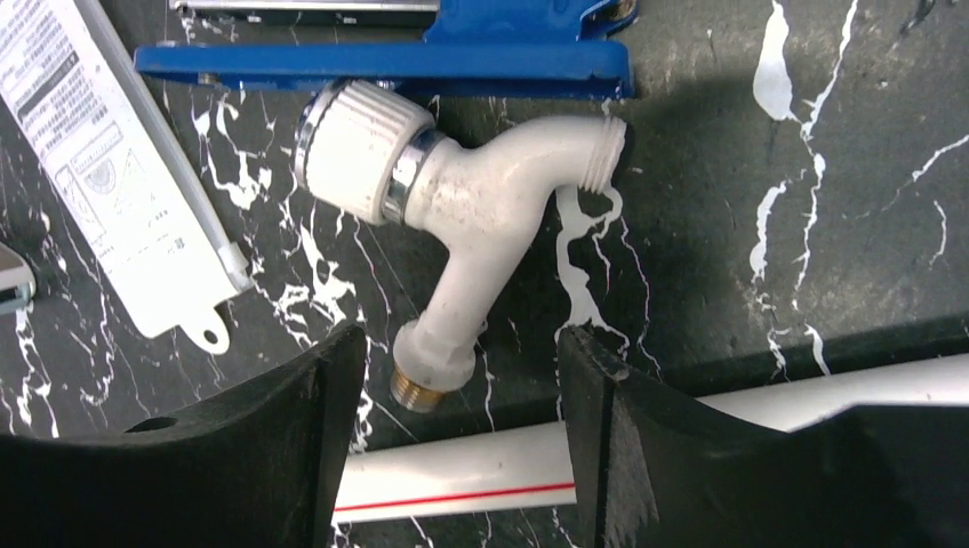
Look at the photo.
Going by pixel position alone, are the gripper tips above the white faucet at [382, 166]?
No.
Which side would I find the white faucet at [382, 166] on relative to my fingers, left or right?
Hmm, left.
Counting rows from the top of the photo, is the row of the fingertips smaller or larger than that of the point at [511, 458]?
The row number is smaller for the fingertips.
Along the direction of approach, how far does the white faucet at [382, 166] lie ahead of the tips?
Around 0.024 m to go.
